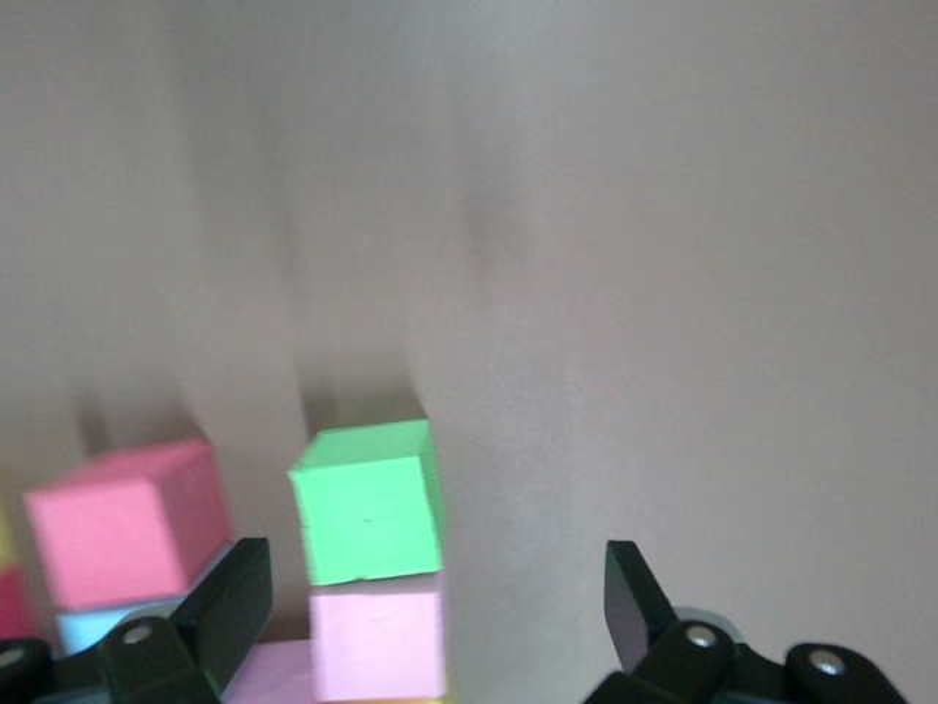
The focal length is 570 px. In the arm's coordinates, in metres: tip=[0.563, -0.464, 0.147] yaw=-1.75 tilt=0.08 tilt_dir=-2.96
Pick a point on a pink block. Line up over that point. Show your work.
Pink block: pixel (380, 643)
Where the gripper would land: (447, 423)
Gap right in the picture ≈ -0.033 m
Gap up in the picture ≈ -0.086 m
Picture right, in the arm's axes = (cos(yaw), sin(yaw)) = (cos(-1.75), sin(-1.75)) = (-0.178, -0.984)
Picture up, in the arm's axes = (-sin(yaw), cos(yaw)) = (0.984, -0.178)
Move = gap right * picture right + gap up * picture up = -0.033 * (-0.178, -0.984) + (-0.086) * (0.984, -0.178) = (-0.079, 0.048) m
Goal = tip + move = (0.563, -0.464) + (-0.079, 0.048) = (0.484, -0.416) m
Distance to move = sqrt((-0.079)^2 + 0.048^2) = 0.092 m
Lined up before the move (within 0.02 m)? 0.092 >= 0.02, so no
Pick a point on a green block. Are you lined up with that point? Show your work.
Green block: pixel (367, 502)
Where the gripper would land: (447, 423)
Gap right in the picture ≈ -0.036 m
Gap up in the picture ≈ -0.017 m
Picture right, in the arm's axes = (cos(yaw), sin(yaw)) = (cos(-1.75), sin(-1.75)) = (-0.178, -0.984)
Picture up, in the arm's axes = (-sin(yaw), cos(yaw)) = (0.984, -0.178)
Move = gap right * picture right + gap up * picture up = -0.036 * (-0.178, -0.984) + (-0.017) * (0.984, -0.178) = (-0.010, 0.038) m
Goal = tip + move = (0.563, -0.464) + (-0.010, 0.038) = (0.553, -0.426) m
Distance to move = sqrt((-0.010)^2 + 0.038^2) = 0.039 m
Lined up (within 0.02 m)? 0.039 >= 0.02, so no
